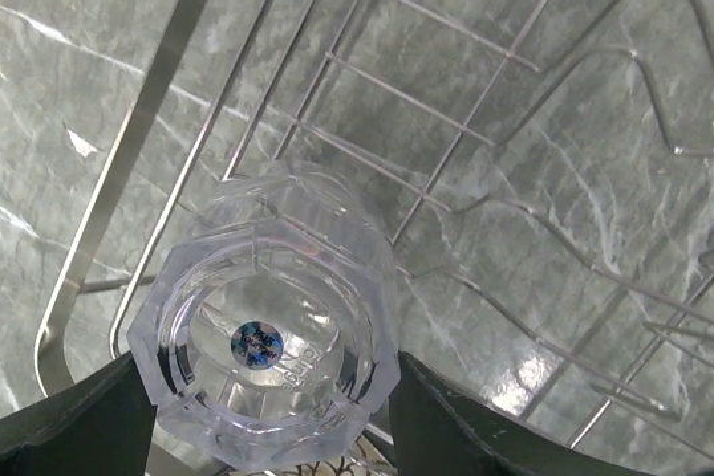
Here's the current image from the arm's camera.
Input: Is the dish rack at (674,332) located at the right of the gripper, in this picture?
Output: Yes.
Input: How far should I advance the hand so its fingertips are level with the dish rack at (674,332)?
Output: About 5 centimetres, forward only.
